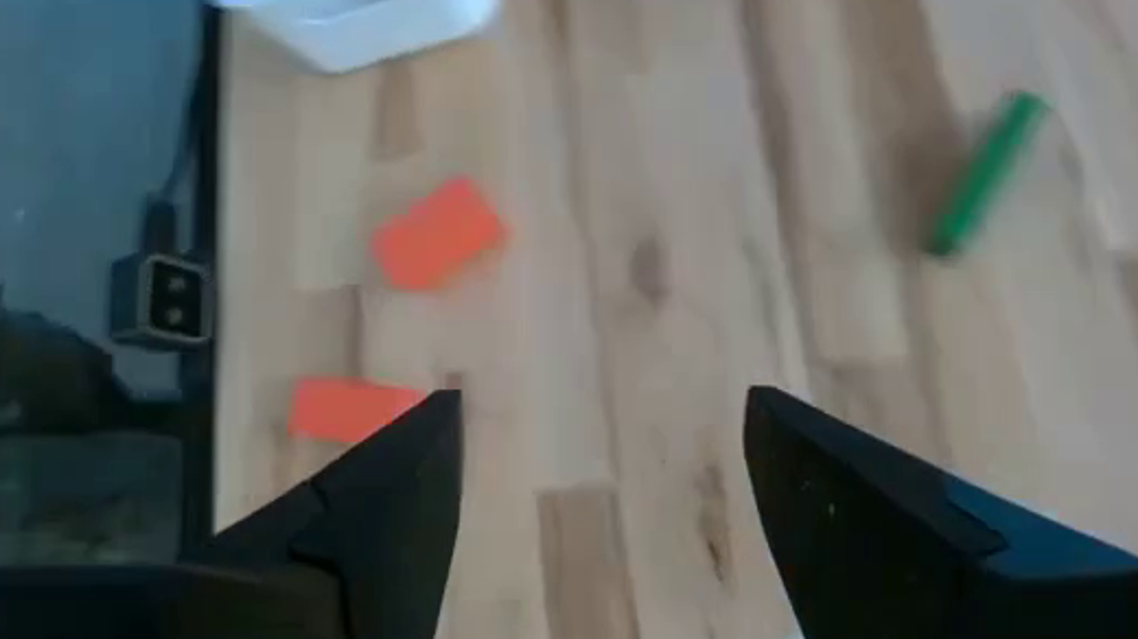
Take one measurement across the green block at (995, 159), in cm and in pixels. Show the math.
Actual size ≈ 7.9 cm
Opposite edges: (939, 255), (1034, 95)
Size in pixels = sqrt((1034 - 939)^2 + (255 - 95)^2) = 186 px
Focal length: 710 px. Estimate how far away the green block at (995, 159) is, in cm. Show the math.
Depth = focal length * actual size / size in pixels = 710 * 7.9 / 186 = 30.2 cm
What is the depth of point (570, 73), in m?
0.392
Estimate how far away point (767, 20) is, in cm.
37.0
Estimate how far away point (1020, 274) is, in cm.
31.6
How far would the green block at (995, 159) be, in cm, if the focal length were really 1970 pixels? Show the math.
Depth = focal length * actual size / size in pixels = 1970 * 7.9 / 186 = 83.7 cm
